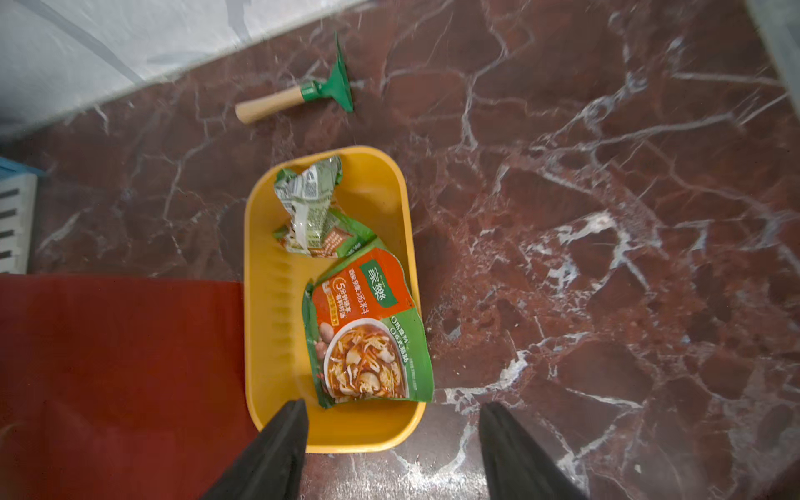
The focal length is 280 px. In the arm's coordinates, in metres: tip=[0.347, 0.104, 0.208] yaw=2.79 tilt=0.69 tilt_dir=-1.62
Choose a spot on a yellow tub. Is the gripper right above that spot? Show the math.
Yellow tub: at (277, 338)
Going straight down, the gripper lands at: (430, 356)
Offset right in the image: about -0.158 m
Offset up in the image: about 0.004 m
Image right, in the arm's axes = (cos(yaw), sin(yaw)) = (cos(2.79), sin(2.79)) = (-0.939, 0.344)
Image up, in the arm's axes = (-sin(yaw), cos(yaw)) = (-0.344, -0.939)
Move = offset right * image right + offset up * image up = -0.158 * (-0.939, 0.344) + 0.004 * (-0.344, -0.939) = (0.147, -0.058) m
New position = tip + move = (0.347, 0.104) + (0.147, -0.058) = (0.494, 0.046) m
Distance to move = sqrt(0.147^2 + (-0.058)^2) = 0.158 m
Lined up (within 0.02 m)? 0.158 >= 0.02, so no
